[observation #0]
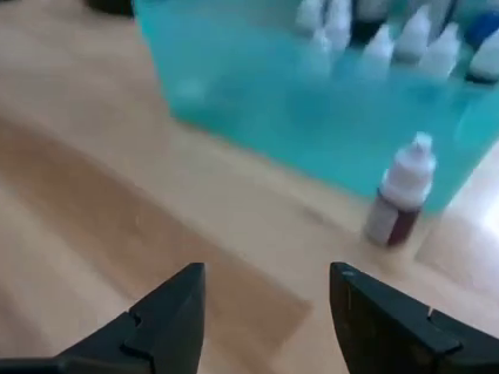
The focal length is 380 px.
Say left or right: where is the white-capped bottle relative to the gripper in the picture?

right

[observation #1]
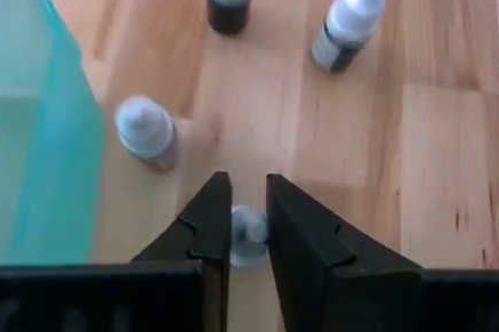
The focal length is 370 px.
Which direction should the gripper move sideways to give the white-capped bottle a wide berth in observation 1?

right

